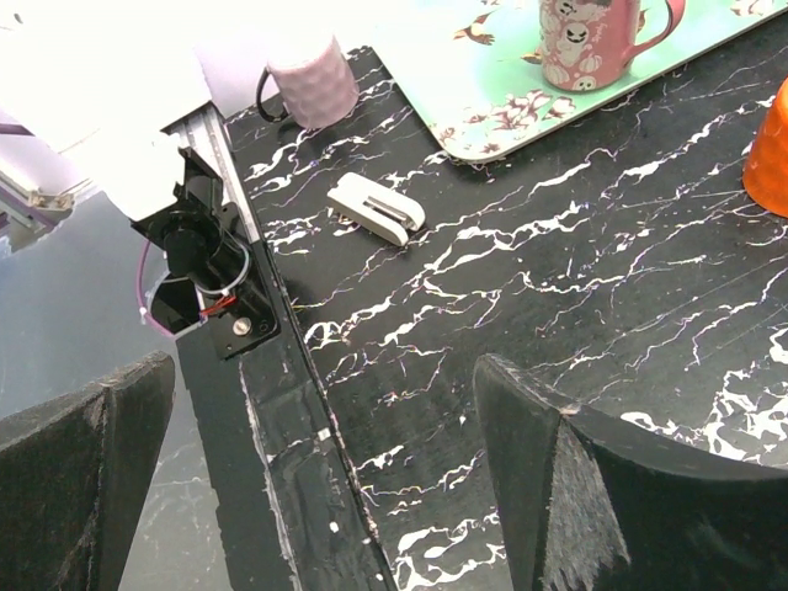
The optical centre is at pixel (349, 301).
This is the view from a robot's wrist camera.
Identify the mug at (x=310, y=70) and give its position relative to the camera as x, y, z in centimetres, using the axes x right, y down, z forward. -4.3, -25.4, 58.8
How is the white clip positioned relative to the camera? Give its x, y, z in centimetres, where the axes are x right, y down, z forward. 3.6, -8.7, 52.3
